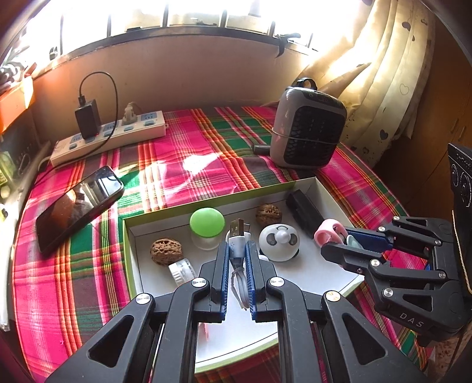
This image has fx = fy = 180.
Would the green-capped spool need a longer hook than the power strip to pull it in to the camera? No
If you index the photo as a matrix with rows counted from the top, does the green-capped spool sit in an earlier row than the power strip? No
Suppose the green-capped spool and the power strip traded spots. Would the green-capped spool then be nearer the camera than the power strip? No
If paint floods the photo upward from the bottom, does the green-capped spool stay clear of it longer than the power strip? No
